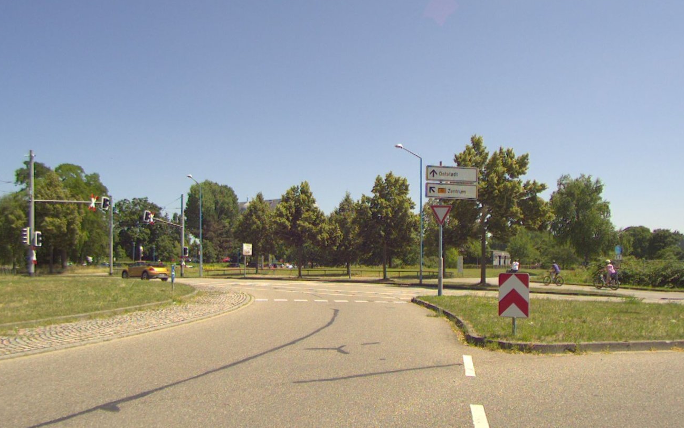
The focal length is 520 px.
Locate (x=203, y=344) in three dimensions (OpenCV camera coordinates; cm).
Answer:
(-235, 211, 852)

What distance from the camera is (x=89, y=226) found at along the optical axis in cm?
7165

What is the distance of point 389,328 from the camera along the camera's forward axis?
11.0 meters

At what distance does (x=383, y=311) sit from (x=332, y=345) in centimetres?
616

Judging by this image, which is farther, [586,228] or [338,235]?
[586,228]

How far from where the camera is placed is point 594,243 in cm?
6086

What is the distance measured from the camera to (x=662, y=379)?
6833 mm

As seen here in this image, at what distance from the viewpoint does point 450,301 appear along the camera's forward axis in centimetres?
1588

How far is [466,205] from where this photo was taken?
132 ft

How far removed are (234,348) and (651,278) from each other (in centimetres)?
3861

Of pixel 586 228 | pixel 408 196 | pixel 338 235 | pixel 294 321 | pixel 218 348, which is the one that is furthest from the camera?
pixel 586 228

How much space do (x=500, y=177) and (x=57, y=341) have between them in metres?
32.6

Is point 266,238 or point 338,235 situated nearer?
point 338,235

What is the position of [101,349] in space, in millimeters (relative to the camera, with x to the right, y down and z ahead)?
(-3773, 2026, 7754)

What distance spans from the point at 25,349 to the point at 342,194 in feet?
172

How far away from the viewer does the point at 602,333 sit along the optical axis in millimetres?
9665

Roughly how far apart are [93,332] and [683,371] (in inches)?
367

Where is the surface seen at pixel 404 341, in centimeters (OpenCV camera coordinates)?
(111, 220, 930)

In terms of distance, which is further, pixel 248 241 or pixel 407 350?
pixel 248 241

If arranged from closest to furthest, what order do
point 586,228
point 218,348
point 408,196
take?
point 218,348 < point 408,196 < point 586,228

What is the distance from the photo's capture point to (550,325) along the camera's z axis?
10.1 metres

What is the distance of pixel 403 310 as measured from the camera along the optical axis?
49.3 feet

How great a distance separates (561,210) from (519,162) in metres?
27.7
